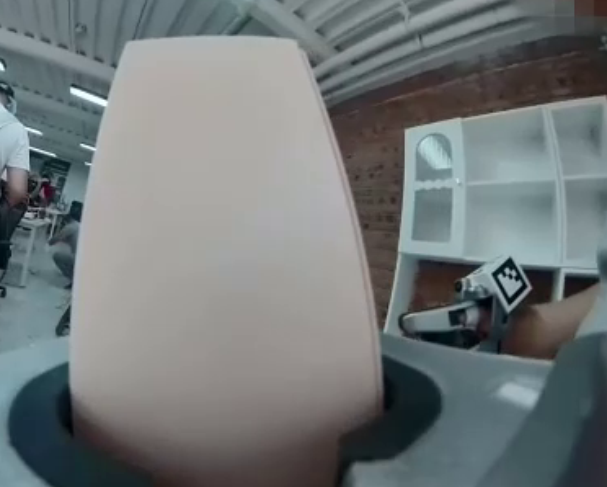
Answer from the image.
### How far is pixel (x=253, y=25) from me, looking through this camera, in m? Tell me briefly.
Roughly 1.58 meters.

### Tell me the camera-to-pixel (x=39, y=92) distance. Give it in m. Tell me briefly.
About 2.17 meters.

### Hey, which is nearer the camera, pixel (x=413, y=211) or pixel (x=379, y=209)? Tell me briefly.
The nearer one is pixel (x=413, y=211).

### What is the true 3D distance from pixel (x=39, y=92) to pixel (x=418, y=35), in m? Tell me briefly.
It comes to 5.50 meters.

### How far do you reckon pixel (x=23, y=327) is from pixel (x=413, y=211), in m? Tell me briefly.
I get 2.89 meters.

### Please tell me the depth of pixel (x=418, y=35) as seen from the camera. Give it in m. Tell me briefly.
It's roughly 1.24 meters from the lens.

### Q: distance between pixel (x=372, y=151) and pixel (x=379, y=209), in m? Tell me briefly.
About 0.46 meters, straight-line.

